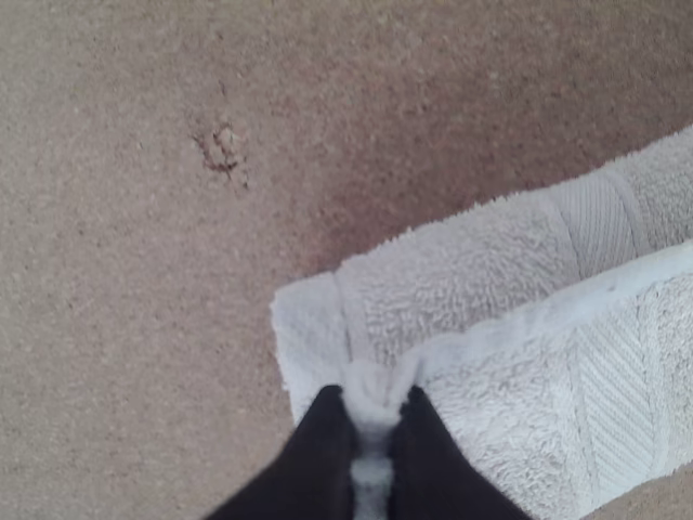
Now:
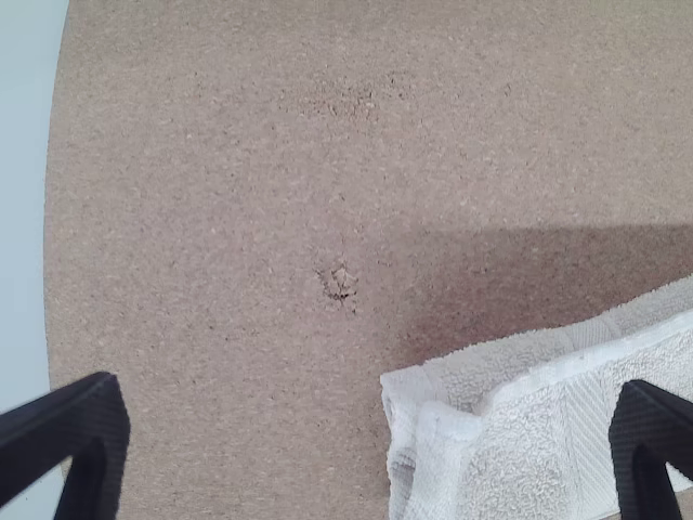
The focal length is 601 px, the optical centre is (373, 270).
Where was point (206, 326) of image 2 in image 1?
[74, 230]
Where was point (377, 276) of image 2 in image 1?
[272, 135]
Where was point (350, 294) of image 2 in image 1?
[238, 162]
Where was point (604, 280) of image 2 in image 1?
[602, 112]
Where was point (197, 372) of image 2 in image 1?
[72, 292]
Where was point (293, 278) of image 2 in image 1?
[166, 155]
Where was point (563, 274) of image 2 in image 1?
[540, 107]
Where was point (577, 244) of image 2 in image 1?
[555, 65]
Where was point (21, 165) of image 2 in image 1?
out of view
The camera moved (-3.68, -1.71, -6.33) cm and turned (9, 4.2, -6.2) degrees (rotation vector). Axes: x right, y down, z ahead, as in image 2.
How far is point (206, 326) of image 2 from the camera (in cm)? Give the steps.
Match in image 1: (74, 230)
Lens distortion: too large to triangulate
Depth by eye ≈ 21.2 cm
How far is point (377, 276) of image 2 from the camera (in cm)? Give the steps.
Match in image 1: (272, 135)
Lens distortion: small
Corrected for the turn = (272, 135) rotated by (-9, -4.2, 6.2) degrees = (239, 218)
Parallax in x = 239 - 377 = -138 px
Pixels from centre = 239 - 373 = -134 px
Depth = (focal length · move right - pixels from centre · move ahead) / parallax = (601 · (-3.68) - (-134) · (-6.33)) / (-138) = (-2211.68 - 848.22) / (-138) = -3059.9 / (-138) = 22.2 cm
